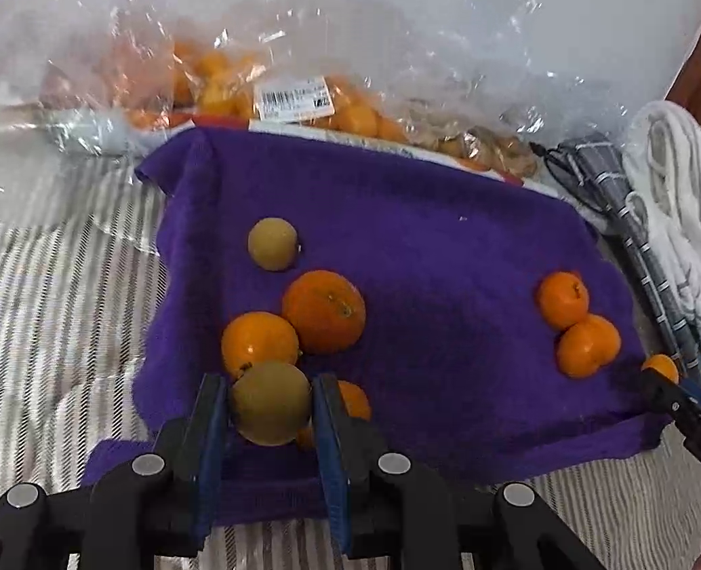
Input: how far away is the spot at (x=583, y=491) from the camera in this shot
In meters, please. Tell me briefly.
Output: The spot at (x=583, y=491) sits 0.221 meters from the camera.
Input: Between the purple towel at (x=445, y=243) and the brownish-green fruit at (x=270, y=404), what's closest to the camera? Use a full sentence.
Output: Of the purple towel at (x=445, y=243) and the brownish-green fruit at (x=270, y=404), the shallower in depth is the brownish-green fruit.
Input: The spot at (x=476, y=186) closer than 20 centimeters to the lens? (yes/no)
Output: No
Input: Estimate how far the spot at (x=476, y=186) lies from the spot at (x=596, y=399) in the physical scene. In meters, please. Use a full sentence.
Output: The direct distance between the spot at (x=596, y=399) and the spot at (x=476, y=186) works out to 0.185 meters.
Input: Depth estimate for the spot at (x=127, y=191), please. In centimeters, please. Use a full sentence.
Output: Seen from the camera, the spot at (x=127, y=191) lies at a depth of 22.8 centimeters.
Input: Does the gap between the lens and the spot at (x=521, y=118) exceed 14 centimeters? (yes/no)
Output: Yes
